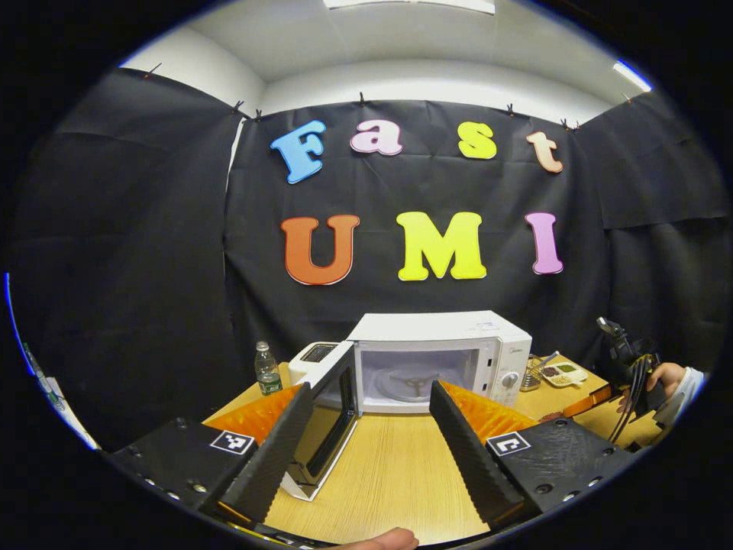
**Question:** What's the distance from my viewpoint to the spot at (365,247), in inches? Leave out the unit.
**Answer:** 34.5

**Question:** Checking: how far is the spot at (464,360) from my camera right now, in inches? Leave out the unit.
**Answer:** 21.2

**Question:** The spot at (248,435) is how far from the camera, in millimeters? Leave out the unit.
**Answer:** 74

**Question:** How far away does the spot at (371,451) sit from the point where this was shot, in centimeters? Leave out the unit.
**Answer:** 35.5

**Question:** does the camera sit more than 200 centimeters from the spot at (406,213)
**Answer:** Nope

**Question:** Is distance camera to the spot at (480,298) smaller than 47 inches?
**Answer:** Yep

